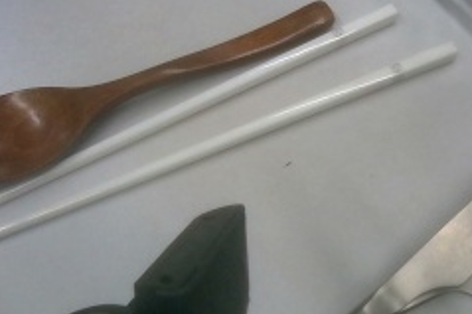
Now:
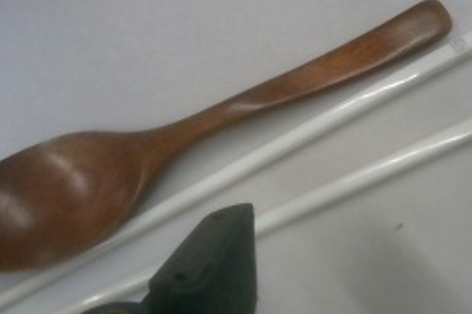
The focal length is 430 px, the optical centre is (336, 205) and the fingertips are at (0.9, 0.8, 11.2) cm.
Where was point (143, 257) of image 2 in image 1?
[81, 185]
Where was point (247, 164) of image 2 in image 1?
[170, 115]
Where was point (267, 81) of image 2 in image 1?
[190, 54]
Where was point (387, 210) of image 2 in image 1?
[278, 151]
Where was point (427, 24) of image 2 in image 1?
[315, 17]
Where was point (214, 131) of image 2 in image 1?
[144, 88]
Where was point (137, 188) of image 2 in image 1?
[79, 130]
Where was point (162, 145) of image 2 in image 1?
[102, 96]
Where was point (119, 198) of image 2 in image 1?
[64, 138]
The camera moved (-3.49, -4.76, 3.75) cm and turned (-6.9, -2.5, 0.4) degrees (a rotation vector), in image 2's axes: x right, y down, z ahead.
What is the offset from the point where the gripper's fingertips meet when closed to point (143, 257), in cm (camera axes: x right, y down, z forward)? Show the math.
Match in image 1: (81, 185)
Lens distortion: small
Corrected for the turn = (81, 185) rotated by (6.9, 2.5, -0.4) degrees = (102, 135)
Parallax in y = 135 - 257 = -122 px
Pixels from centre = 135 - 205 = -70 px
Depth = (focal length * move down - pixels from centre * move ahead) / parallax = (430 * (-4.76) - (-70) * 3.75) / (-122) = (-2046.8 - (-262.5)) / (-122) = -1784.3 / (-122) = 14.6 cm
Right of the camera = (x - centre x) * depth / focal length = (143 - 336) * 14.6 / 430 = -6.6 cm
Down from the camera = (y - centre y) * depth / focal length = (257 - 205) * 14.6 / 430 = 1.8 cm
From the fingertips = (right, down, depth) - fingertips = (-6.6, 1.8, 14.6) - (0.9, 0.8, 11.2) = (-7.5, 1.0, 3.4) cm
Would the fingertips close on that exact spot? no
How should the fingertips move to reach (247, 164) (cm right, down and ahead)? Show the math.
Match in image 1: (170, 115)
Lens distortion: small
Corrected for the turn = (170, 115) rotated by (6.9, 2.5, -0.4) degrees = (185, 62)
Parallax in y = 62 - 164 = -102 px
Pixels from centre = 62 - 205 = -143 px
Depth = (focal length * move down - pixels from centre * move ahead) / parallax = (430 * (-4.76) - (-143) * 3.75) / (-102) = (-2046.8 - (-536.25)) / (-102) = -1510.55 / (-102) = 14.8 cm
Right of the camera = (x - centre x) * depth / focal length = (247 - 336) * 14.8 / 430 = -3.1 cm
Down from the camera = (y - centre y) * depth / focal length = (164 - 205) * 14.8 / 430 = -1.4 cm
From the fingertips = (right, down, depth) - fingertips = (-3.1, -1.4, 14.8) - (0.9, 0.8, 11.2) = (-4.0, -2.2, 3.6) cm
Would the fingertips close on that exact spot? no
